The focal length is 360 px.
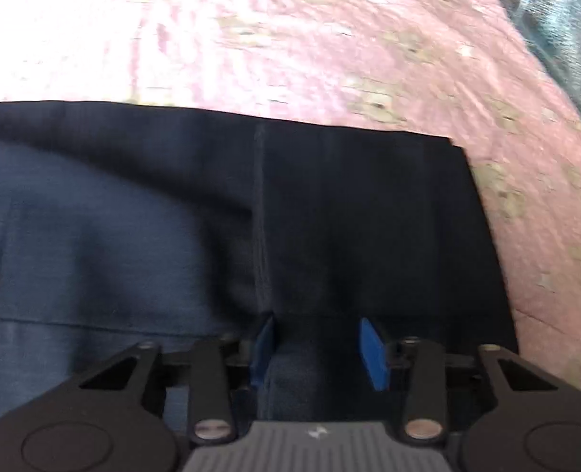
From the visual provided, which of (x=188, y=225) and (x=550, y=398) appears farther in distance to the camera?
(x=188, y=225)

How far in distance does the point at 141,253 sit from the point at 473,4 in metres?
0.511

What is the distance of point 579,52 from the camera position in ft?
1.552

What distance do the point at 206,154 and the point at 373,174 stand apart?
10.0cm

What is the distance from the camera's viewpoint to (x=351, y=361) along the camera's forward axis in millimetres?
162

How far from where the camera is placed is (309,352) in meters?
0.158

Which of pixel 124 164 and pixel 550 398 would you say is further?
pixel 124 164

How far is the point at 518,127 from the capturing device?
0.262 m

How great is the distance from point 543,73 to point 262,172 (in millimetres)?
403

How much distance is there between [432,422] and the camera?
0.190ft

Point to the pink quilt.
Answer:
(269, 24)

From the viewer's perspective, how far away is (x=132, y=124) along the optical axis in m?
0.190

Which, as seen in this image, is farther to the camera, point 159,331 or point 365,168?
point 365,168

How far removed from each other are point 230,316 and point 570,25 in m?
0.830

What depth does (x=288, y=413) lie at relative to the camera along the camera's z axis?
0.484 feet

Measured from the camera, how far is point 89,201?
0.554 feet

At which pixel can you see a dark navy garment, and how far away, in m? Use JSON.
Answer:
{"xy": [136, 214], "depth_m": 0.170}

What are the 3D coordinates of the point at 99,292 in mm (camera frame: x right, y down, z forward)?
(-94, 27, 156)

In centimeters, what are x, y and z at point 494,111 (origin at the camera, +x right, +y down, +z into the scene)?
(17.4, -11.0, 26.1)
